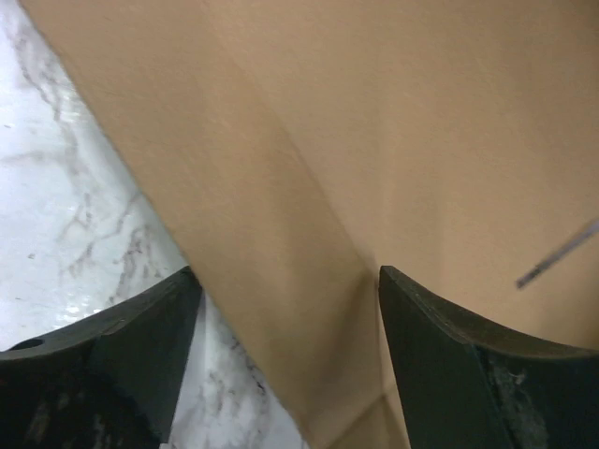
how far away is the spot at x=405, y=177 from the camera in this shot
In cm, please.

I'd estimate 16.7 centimetres.

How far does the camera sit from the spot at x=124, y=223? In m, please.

The camera is 0.147 metres from the spot at x=124, y=223.

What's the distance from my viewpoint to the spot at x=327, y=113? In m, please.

I'd say 0.157 metres.

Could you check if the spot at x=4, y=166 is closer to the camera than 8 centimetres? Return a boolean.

false

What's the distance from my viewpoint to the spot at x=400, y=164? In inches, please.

Roughly 6.6 inches from the viewpoint.

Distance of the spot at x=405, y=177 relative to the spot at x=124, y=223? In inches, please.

Close to 4.8 inches.

